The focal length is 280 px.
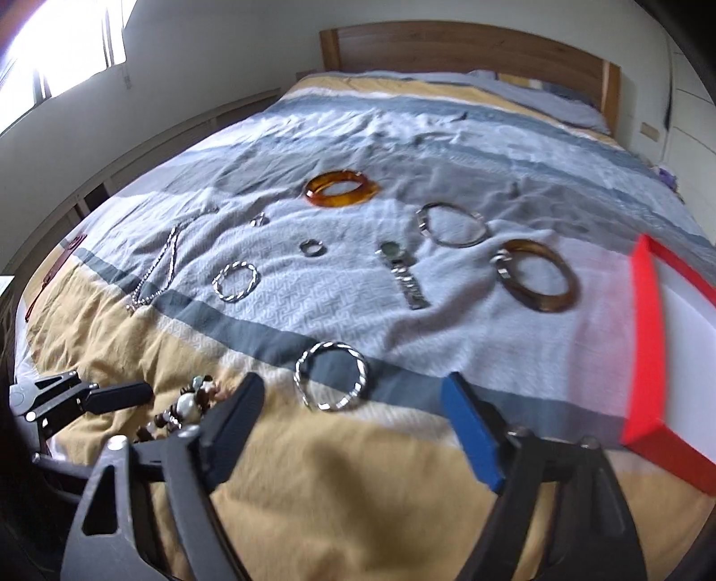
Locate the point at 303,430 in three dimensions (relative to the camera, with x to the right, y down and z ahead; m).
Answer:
(-0.025, 0.065, 0.125)

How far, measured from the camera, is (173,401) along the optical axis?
0.139 meters

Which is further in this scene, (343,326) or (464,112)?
(464,112)

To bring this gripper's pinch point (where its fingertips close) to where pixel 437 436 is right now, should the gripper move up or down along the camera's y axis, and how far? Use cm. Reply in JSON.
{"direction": "down", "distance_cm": 3.0}

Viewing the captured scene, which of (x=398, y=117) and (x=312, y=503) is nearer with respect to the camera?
(x=312, y=503)

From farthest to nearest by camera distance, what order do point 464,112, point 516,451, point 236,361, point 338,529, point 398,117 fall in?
point 464,112 > point 398,117 > point 236,361 > point 338,529 > point 516,451

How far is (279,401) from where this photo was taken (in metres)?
0.137

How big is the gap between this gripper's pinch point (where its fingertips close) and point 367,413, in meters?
0.021

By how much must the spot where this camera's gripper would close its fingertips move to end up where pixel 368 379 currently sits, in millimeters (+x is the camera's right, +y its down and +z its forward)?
(6, 6, 14)

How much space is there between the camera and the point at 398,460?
11.2cm

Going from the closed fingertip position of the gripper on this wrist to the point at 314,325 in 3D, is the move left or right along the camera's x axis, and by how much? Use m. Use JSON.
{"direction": "left", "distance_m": 0.026}

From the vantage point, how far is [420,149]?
0.384 metres

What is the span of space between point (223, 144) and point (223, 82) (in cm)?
116.5

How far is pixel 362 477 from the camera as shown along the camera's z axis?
0.107 m

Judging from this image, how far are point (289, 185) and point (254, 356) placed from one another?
24.8 centimetres

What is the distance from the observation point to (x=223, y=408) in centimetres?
8.2

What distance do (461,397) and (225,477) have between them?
8.5 centimetres

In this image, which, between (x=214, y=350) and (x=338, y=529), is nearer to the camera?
(x=338, y=529)

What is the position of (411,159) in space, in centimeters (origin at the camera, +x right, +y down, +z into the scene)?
(8.2, -20.3, 35.3)

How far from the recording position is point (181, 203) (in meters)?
0.349

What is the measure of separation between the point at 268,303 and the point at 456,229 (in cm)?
17.3

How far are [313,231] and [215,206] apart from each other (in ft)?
0.581

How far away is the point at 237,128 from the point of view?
30.11 inches

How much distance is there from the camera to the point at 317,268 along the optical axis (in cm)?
20.9

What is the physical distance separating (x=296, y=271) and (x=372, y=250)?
0.205 ft

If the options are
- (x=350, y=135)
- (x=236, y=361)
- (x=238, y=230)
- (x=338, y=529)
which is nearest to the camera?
(x=338, y=529)

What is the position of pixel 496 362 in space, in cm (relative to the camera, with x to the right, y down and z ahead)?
(8.3, 3.6, 14.2)
